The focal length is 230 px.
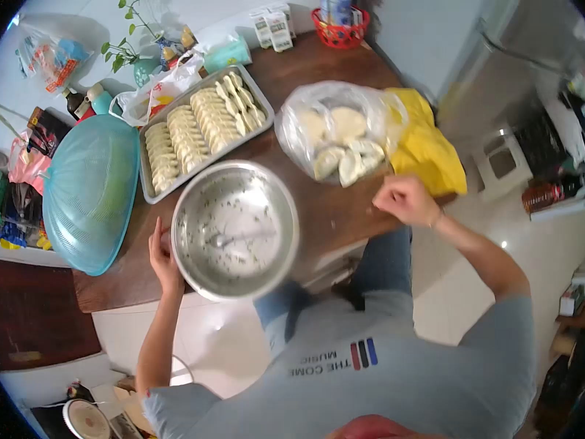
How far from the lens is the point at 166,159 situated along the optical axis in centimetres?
47.1

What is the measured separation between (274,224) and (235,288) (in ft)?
0.448

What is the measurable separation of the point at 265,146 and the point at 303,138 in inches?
4.97

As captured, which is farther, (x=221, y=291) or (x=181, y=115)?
(x=181, y=115)

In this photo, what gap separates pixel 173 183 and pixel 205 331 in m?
1.073

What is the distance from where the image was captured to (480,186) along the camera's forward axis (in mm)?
945

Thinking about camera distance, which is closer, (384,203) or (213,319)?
(384,203)

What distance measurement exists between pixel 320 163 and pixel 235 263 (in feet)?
0.804

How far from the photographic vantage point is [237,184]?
41.5 cm

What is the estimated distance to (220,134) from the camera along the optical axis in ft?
1.438

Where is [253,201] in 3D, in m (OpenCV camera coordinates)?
(-0.076, -0.035, 0.431)

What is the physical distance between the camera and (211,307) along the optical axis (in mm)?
1157

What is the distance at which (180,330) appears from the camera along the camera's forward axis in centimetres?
112.6

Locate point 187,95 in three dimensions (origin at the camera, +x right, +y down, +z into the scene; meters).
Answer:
(-0.285, -0.329, 0.487)

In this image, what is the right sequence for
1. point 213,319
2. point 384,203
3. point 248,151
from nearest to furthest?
point 384,203 < point 248,151 < point 213,319

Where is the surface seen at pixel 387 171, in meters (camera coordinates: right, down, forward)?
(0.176, -0.088, 0.383)

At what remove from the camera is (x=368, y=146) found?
38.3cm

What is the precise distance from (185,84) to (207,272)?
461 millimetres

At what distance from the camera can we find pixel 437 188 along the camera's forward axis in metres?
0.363

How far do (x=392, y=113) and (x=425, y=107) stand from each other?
16.0cm

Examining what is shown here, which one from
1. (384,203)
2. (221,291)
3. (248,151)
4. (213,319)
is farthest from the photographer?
(213,319)

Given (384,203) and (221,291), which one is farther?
(221,291)

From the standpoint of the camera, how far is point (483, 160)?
88.7 cm
